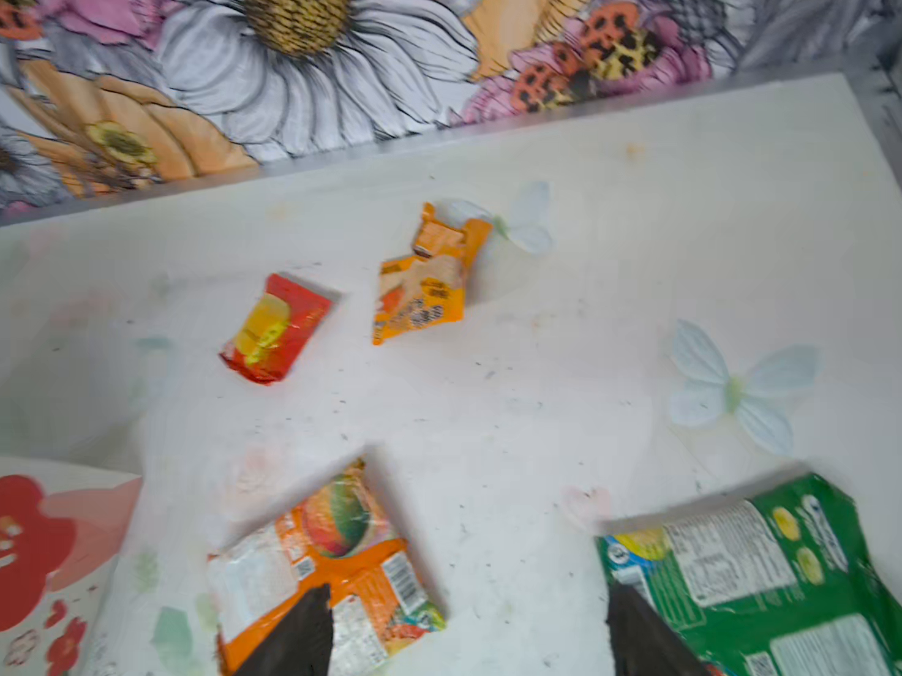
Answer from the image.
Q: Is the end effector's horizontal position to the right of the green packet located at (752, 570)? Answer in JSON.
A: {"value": false}
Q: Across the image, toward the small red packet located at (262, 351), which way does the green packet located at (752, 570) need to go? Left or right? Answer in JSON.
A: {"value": "left"}
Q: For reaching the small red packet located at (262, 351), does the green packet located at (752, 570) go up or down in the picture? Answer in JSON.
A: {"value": "up"}
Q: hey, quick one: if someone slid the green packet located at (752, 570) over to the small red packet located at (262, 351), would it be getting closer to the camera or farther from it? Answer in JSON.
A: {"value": "farther"}
